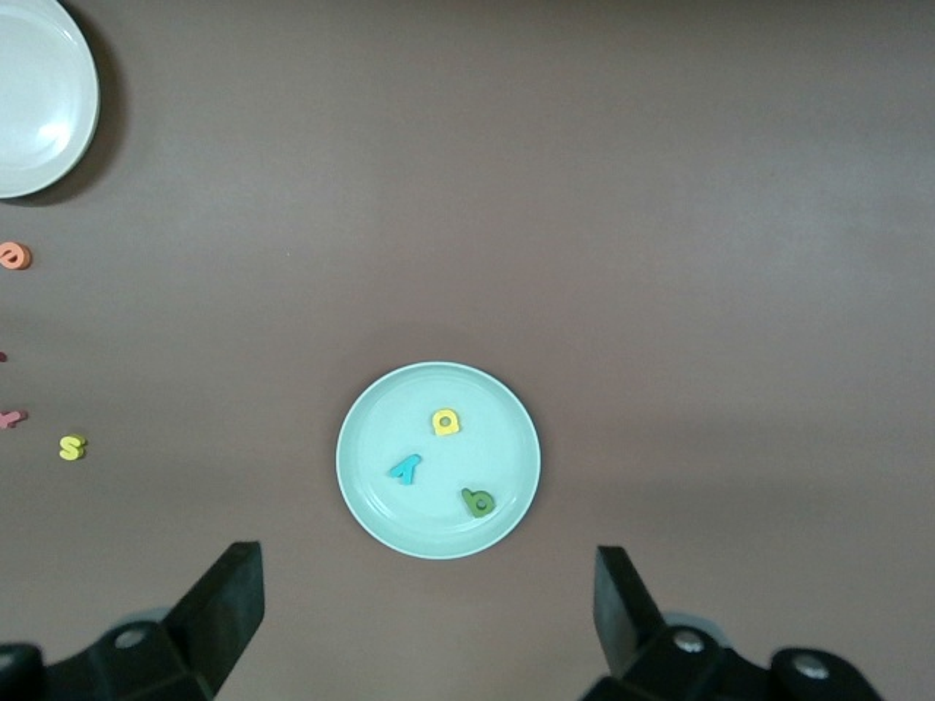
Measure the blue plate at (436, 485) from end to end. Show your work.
Real size ≈ 19.9 cm
Opposite edges: (336, 460), (539, 460)
Size in pixels = 539 - 336 = 203 px
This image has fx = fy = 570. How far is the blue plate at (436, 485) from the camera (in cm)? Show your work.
Depth = focal length * real size / size in pixels = 570 * 19.9 / 203 = 55.9 cm
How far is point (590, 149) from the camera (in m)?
0.535
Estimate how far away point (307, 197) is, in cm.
54.2
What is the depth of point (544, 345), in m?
0.558
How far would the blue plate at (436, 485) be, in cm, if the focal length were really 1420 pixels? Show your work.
Depth = focal length * real size / size in pixels = 1420 * 19.9 / 203 = 139.2 cm
